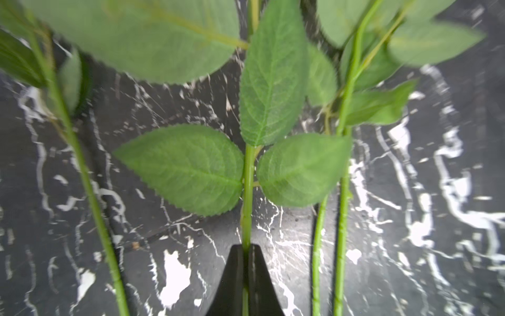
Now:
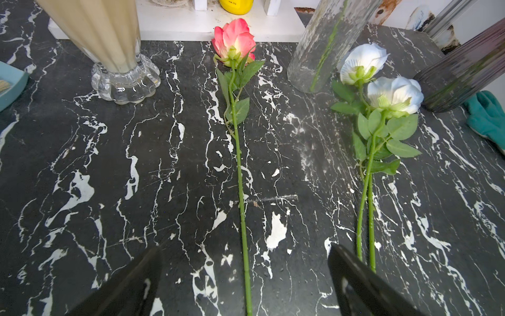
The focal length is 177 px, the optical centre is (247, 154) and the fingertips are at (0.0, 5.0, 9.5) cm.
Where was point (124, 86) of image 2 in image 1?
out of view
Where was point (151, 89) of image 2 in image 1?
out of view
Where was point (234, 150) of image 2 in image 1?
[79, 164]
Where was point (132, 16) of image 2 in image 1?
out of view
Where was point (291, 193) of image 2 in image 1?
[194, 210]
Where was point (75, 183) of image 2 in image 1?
out of view
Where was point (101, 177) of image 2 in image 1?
out of view
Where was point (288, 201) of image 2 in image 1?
[189, 224]
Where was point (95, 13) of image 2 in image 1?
out of view
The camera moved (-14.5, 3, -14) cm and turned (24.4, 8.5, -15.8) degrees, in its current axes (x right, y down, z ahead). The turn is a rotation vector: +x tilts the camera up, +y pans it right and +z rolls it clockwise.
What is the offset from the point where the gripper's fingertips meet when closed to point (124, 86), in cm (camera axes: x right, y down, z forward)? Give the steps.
Match in image 1: out of view, so can't triangulate
Estimated depth ~ 24.5 cm
Right of the camera ~ -17.0 cm
Down from the camera ~ -8.8 cm
Offset = (right, down, depth) - fingertips = (-17.0, -8.8, 24.5) - (0.0, 5.0, 9.5) = (-17.0, -13.8, 15.0) cm
If I closed now, would that point be between the fingertips? no
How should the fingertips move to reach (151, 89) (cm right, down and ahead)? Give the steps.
Match in image 1: out of view, so can't triangulate
Estimated depth ~ 26.6 cm
Right of the camera ~ -14.4 cm
Down from the camera ~ -9.2 cm
Offset = (right, down, depth) - fingertips = (-14.4, -9.2, 26.6) - (0.0, 5.0, 9.5) = (-14.4, -14.2, 17.1) cm
If I closed now, would that point be between the fingertips? no
